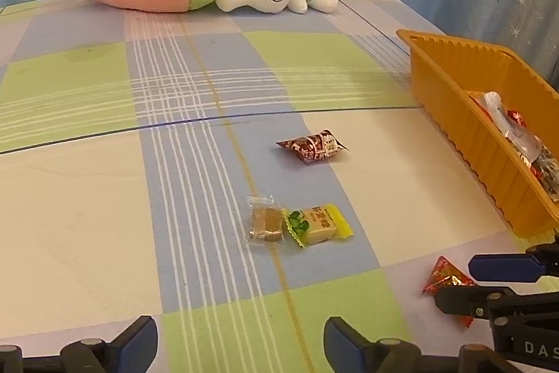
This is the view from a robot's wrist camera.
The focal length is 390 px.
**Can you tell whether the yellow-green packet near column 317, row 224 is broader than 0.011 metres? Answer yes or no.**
Yes

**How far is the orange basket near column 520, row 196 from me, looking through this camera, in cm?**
26 centimetres

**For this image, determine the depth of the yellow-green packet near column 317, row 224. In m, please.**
0.26 metres

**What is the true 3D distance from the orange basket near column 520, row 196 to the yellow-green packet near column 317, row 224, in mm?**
180 millimetres

